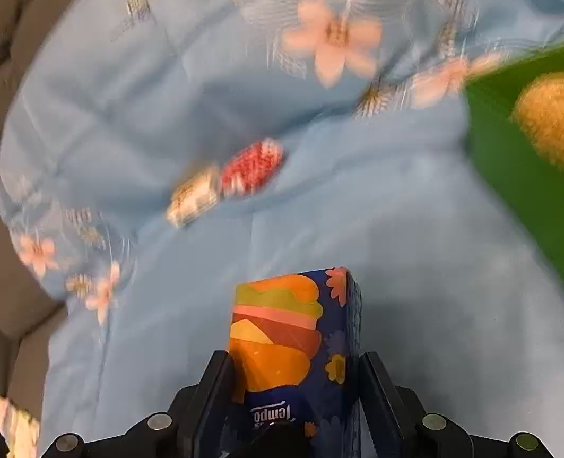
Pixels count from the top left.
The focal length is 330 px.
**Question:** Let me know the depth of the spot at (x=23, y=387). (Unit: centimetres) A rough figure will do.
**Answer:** 54 cm.

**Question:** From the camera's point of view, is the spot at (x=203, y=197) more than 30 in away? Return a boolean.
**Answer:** False

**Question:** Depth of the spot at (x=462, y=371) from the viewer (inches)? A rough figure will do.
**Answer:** 5 in.

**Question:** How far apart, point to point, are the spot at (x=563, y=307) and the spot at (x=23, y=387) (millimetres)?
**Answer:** 940 mm.

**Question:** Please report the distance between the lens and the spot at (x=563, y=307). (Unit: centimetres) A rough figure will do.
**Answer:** 11 cm.

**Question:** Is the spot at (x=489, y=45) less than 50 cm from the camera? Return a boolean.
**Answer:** True

